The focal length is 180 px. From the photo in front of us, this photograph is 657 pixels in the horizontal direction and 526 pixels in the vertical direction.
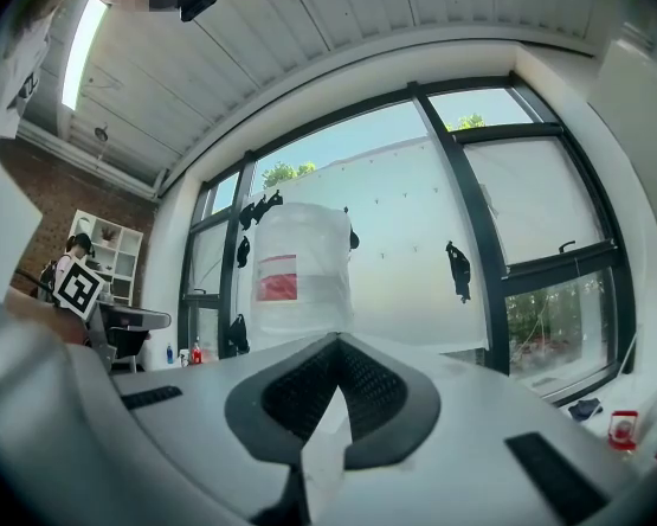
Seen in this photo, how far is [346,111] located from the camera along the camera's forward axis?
49.35 inches

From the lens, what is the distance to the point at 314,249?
407 millimetres

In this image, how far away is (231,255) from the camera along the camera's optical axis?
1.450 meters

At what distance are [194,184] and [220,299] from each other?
182.8 cm

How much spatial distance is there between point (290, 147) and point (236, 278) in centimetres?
134.8

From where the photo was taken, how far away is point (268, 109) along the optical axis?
1.248m

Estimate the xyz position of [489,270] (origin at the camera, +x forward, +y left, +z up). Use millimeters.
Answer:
(615, -700, -47)

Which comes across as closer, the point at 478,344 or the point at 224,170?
the point at 478,344

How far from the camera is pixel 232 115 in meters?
1.352

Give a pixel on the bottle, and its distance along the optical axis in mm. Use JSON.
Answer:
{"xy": [298, 271], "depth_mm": 390}

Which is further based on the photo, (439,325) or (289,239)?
(439,325)

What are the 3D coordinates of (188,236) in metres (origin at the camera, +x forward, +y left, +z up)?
(1.961, 1.799, 0.311)

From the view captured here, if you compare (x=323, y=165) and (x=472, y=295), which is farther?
(x=323, y=165)

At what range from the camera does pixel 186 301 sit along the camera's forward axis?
1.763 m

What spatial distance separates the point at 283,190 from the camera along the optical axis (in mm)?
1417

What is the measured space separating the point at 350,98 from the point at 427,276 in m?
1.535

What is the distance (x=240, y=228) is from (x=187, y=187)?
1.376 m

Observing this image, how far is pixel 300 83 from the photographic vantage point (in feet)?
3.582
